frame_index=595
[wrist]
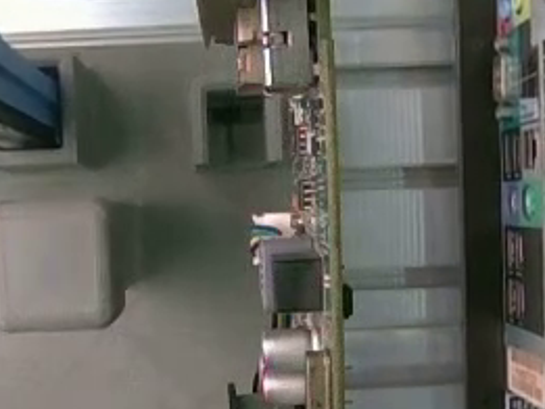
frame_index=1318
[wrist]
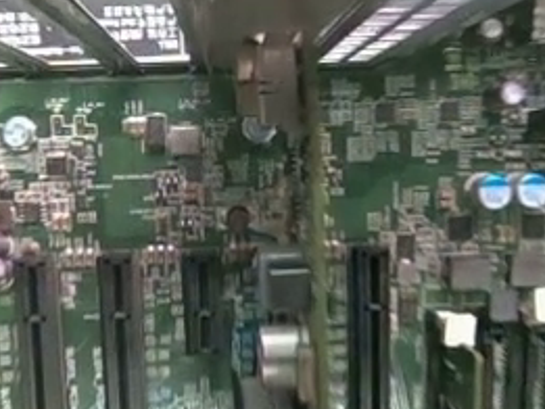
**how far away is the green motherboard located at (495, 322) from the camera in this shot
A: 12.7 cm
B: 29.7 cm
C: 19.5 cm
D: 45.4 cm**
C

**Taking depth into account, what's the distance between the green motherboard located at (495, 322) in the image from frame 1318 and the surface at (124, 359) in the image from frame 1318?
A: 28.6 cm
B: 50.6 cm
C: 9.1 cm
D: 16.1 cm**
C

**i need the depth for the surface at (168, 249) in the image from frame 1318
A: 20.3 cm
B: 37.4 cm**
A

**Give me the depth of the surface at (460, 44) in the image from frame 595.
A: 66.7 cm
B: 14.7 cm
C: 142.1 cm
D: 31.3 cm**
D

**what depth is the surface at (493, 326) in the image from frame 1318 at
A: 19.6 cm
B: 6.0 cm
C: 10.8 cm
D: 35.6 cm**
A

